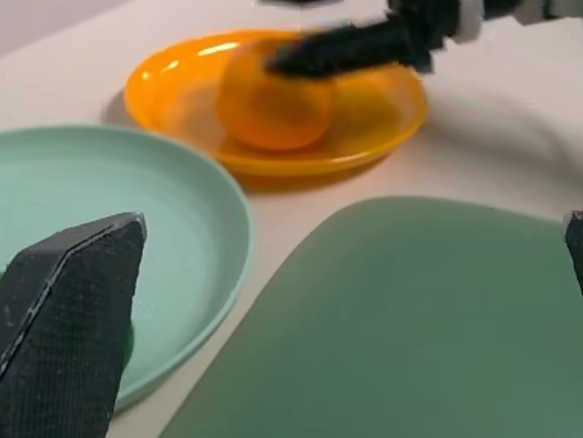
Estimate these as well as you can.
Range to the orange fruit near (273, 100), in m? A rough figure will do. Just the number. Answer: 0.34
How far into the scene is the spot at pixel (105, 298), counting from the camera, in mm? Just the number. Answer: 86
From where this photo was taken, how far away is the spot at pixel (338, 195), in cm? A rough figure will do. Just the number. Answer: 34
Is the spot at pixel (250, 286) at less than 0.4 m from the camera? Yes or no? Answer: yes
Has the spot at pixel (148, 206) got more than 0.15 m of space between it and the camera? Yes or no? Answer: yes
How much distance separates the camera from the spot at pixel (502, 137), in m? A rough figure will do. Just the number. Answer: 0.40
